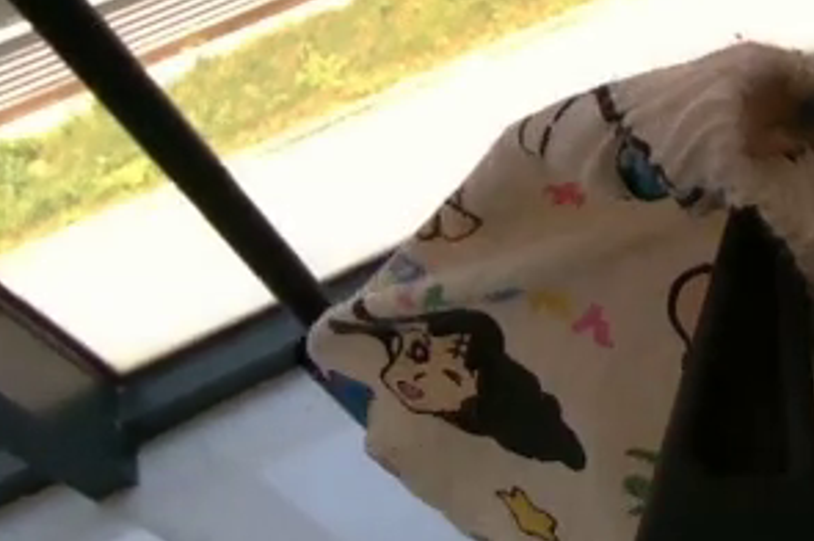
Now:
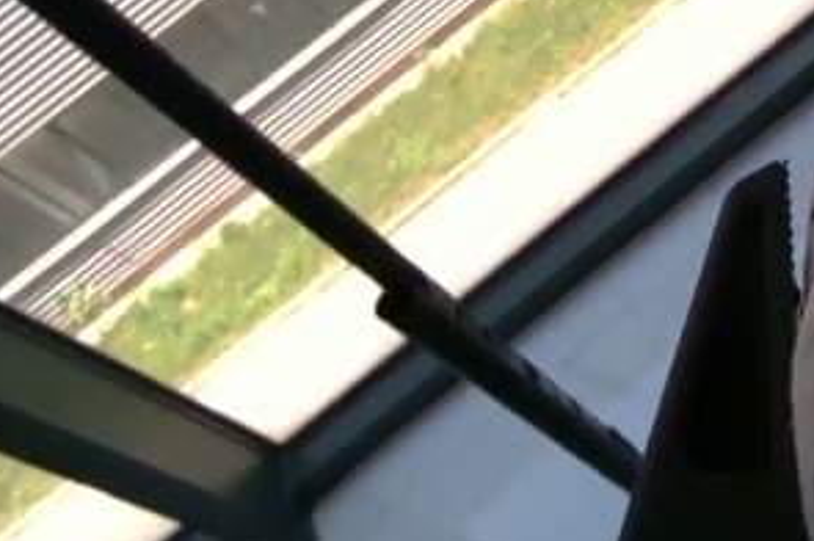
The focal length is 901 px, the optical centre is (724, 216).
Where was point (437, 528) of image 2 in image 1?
[269, 500]
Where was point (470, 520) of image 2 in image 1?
[306, 499]
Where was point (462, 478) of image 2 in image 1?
[307, 454]
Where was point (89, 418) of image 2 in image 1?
out of view
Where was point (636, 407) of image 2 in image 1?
hidden
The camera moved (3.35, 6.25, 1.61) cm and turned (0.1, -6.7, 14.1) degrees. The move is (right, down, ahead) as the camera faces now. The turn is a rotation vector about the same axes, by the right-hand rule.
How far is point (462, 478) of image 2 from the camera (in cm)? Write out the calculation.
Same point in image 1: (307, 454)
Lens distortion: small
Without the rotation = (307, 454) rotated by (-0.1, 6.7, -14.1) degrees = (494, 524)
Parallax in y = 524 - 478 = 46 px
Pixels from centre = 524 - 216 = 308 px
Depth = (focal length · move down - pixels from centre · move ahead) / parallax = (901 · 6.25 - 308 · 1.61) / 46 = (5631.25 - 495.88) / 46 = 5135.37 / 46 = 111.6 cm
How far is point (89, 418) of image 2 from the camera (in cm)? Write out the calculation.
Same point in image 1: out of view, so can't triangulate
Depth ≈ 89.2 cm
